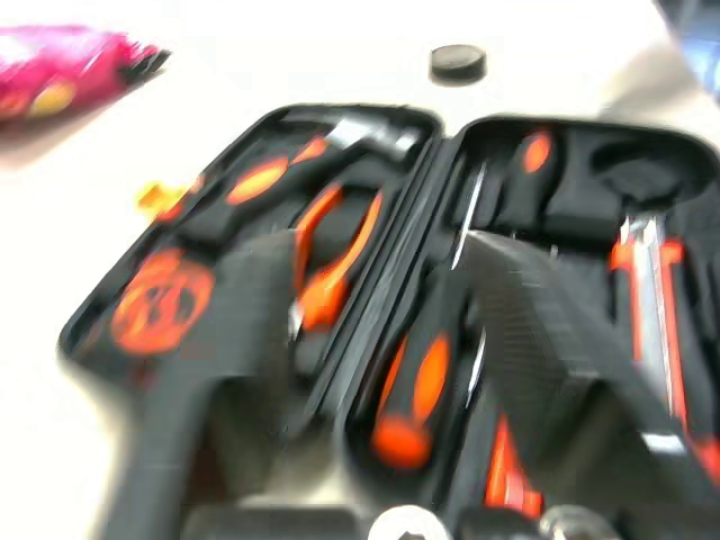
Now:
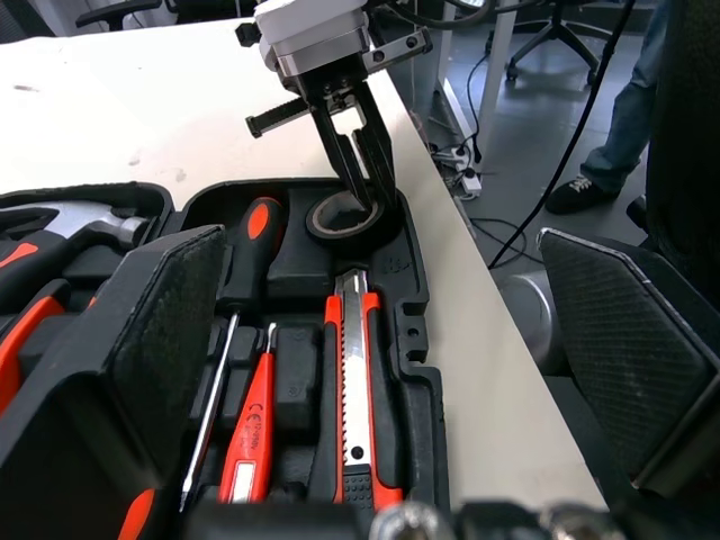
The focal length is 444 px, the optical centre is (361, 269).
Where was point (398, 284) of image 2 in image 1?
[708, 240]
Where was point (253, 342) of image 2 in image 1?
hidden
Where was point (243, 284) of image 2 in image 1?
[521, 214]
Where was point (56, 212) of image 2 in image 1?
[335, 124]
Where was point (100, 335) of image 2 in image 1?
on the gripper
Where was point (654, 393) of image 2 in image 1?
on the gripper
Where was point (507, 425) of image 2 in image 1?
out of view
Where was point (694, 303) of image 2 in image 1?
on the gripper
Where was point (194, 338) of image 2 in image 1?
on the gripper
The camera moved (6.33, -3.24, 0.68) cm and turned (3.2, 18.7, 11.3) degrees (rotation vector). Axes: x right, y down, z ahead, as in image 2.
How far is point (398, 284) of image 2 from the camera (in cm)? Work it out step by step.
In image 1: (708, 240)
Lens distortion: small
With the camera's turn undone = (708, 240) rotated by (-3.2, -18.7, -11.3) degrees = (509, 224)
Shift in x = 509 - 398 = 111 px
Pixels from centre = 509 - 361 = 148 px
Depth = (focal length × move right - pixels from centre × move ahead) / shift = (444 × 6.33 - 148 × 0.68) / 111 = (2810.52 - 100.64) / 111 = 2709.88 / 111 = 24.4 cm
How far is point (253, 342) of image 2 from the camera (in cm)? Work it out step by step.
In image 1: hidden, so can't triangulate
Depth ≈ 21.4 cm
